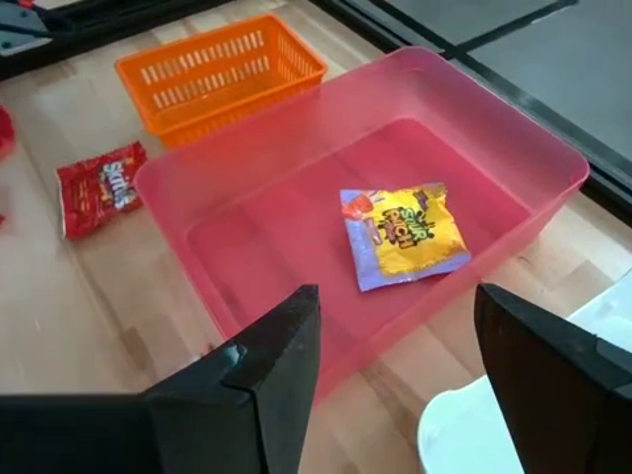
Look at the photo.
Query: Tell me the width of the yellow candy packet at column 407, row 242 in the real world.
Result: 78 mm
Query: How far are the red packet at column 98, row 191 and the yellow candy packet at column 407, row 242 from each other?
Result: 252 mm
